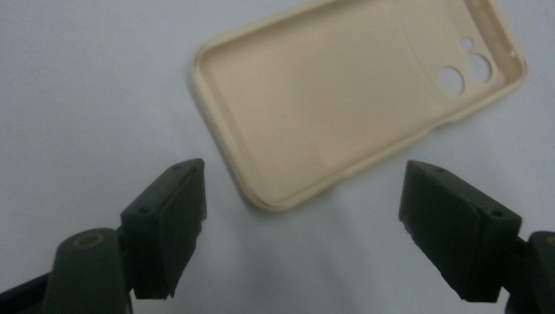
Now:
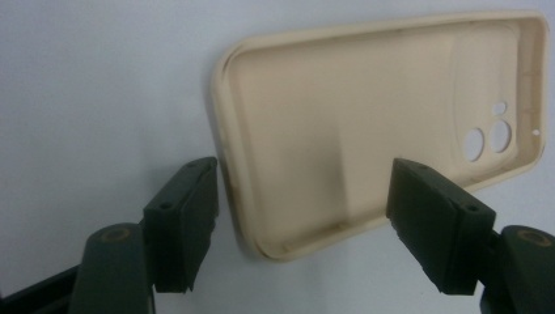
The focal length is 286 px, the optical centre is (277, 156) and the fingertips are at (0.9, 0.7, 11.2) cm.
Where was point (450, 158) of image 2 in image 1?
[431, 99]
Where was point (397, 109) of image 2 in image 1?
[357, 70]
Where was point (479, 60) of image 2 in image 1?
[423, 11]
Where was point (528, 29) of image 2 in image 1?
out of view
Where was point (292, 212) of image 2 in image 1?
[285, 172]
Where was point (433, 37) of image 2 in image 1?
[369, 4]
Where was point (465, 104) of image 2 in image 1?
[425, 49]
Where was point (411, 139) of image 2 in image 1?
[382, 90]
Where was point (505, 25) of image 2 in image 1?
out of view
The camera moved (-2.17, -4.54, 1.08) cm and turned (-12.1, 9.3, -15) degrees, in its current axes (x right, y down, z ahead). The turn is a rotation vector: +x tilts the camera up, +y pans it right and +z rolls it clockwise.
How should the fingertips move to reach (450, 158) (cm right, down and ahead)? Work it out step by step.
Same point in image 1: (431, 99)
Lens distortion: small
Without the rotation = (431, 99) rotated by (12.1, -9.3, 15) degrees = (398, 76)
Parallax in y = 76 - 158 = -82 px
Pixels from centre = 76 - 156 = -80 px
Depth = (focal length * move down - pixels from centre * move ahead) / parallax = (286 * (-4.54) - (-80) * 1.08) / (-82) = (-1298.44 - (-86.4)) / (-82) = -1212.04 / (-82) = 14.8 cm
Right of the camera = (x - centre x) * depth / focal length = (450 - 277) * 14.8 / 286 = 9.0 cm
Down from the camera = (y - centre y) * depth / focal length = (158 - 156) * 14.8 / 286 = 0.1 cm
From the fingertips = (right, down, depth) - fingertips = (9.0, 0.1, 14.8) - (0.9, 0.7, 11.2) = (8.1, -0.6, 3.6) cm
Is that point where the fingertips would close? no
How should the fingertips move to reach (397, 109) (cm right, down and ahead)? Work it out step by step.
Same point in image 1: (357, 70)
Lens distortion: small
Without the rotation = (357, 70) rotated by (12.1, -9.3, 15) degrees = (342, 24)
Parallax in y = 24 - 109 = -85 px
Pixels from centre = 24 - 156 = -132 px
Depth = (focal length * move down - pixels from centre * move ahead) / parallax = (286 * (-4.54) - (-132) * 1.08) / (-85) = (-1298.44 - (-142.56)) / (-85) = -1155.88 / (-85) = 13.6 cm
Right of the camera = (x - centre x) * depth / focal length = (397 - 277) * 13.6 / 286 = 5.7 cm
Down from the camera = (y - centre y) * depth / focal length = (109 - 156) * 13.6 / 286 = -2.2 cm
From the fingertips = (right, down, depth) - fingertips = (5.7, -2.2, 13.6) - (0.9, 0.7, 11.2) = (4.8, -2.9, 2.4) cm
Is that point where the fingertips would close? no
